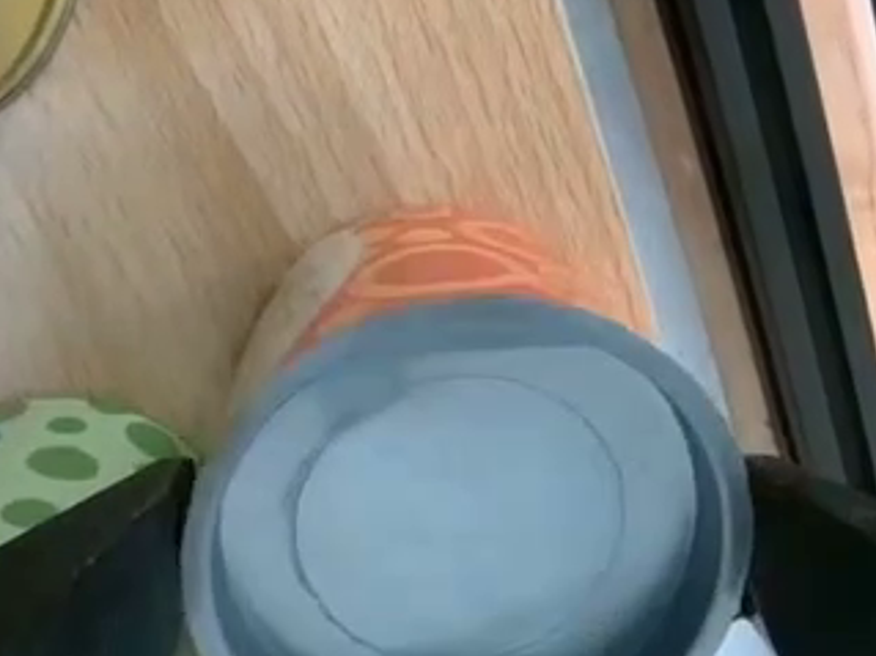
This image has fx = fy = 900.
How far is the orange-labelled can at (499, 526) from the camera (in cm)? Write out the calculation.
Actual span ≈ 6.2 cm
Opposite edges: (231, 429), (735, 612)
Span in pixels = √((735 − 231)² + (612 − 429)²) = 536 px
Distance from the camera = focal length × actual span ÷ span in pixels = 900 × 6.2 ÷ 536 = 10.4 cm
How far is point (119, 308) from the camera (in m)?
0.157
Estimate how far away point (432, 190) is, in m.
0.152
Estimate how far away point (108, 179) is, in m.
0.150
